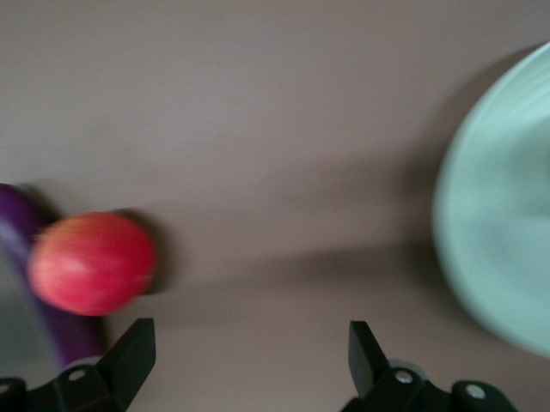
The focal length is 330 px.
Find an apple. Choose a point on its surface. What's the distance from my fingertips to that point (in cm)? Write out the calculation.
Where the fingertips would meet: at (255, 328), depth ~ 16.4 cm
Apple: at (92, 259), depth ~ 22.7 cm
Forward = object depth - fingertip depth = 22.7 - 16.4 = 6.3 cm
Right of the fingertips ~ -11.6 cm
Down from the fingertips ~ -2.4 cm
Total distance = sqrt(forward**2 + right**2 + down**2) = sqrt(6.3**2 + (-11.6)**2 + (-2.4)**2) = 13.4 cm
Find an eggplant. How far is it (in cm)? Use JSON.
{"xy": [77, 336], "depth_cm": 28.8}
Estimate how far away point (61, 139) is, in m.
0.280
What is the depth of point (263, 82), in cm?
24.8
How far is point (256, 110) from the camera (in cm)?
25.2
